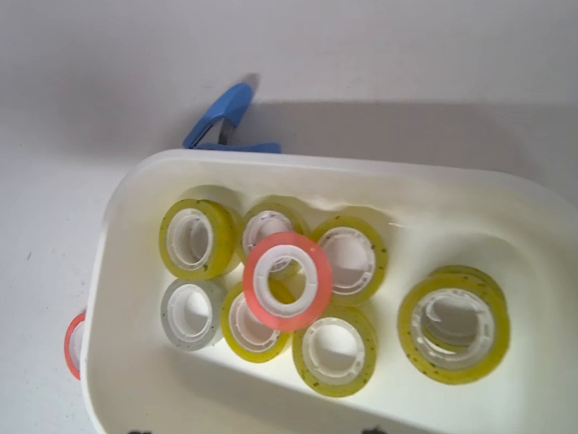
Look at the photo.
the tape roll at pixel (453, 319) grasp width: 5.2 cm
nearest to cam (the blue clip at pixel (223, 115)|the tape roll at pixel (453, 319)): the tape roll
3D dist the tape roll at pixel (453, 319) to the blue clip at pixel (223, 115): 18.1 cm
